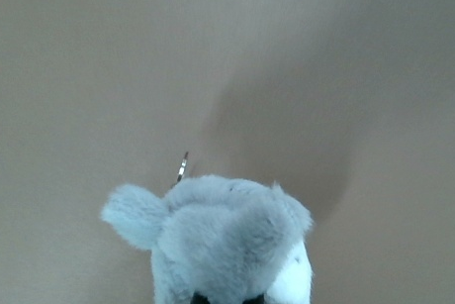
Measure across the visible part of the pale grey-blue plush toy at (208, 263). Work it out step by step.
Actual size ≈ 6.7 cm
Edge pixels: (155, 300), (299, 202)
Size in the image = √((299 - 155)² + (300 - 202)²) = 174 px
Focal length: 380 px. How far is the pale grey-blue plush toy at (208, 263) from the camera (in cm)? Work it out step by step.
Distance = focal length × actual size / size in the image = 380 × 6.7 / 174 = 14.6 cm
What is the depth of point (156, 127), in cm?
25.8
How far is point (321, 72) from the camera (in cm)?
25.3
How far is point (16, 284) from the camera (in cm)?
27.4
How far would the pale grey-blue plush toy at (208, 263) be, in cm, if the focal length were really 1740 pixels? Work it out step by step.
Distance = focal length × actual size / size in the image = 1740 × 6.7 / 174 = 67.0 cm
